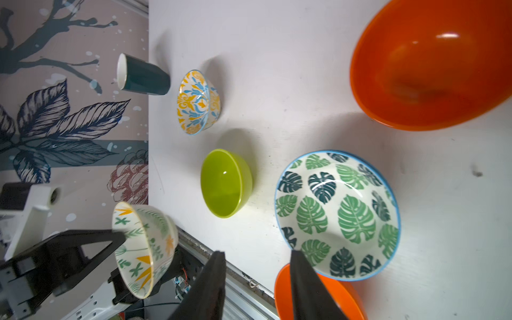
if the hand moves 0.05 m straight ahead, does it still fall short of the leaf-patterned bowl at (338, 214) -> Yep
Need to know: does aligning with the leaf-patterned bowl at (338, 214) require a leftward move of the jaws? -> Nope
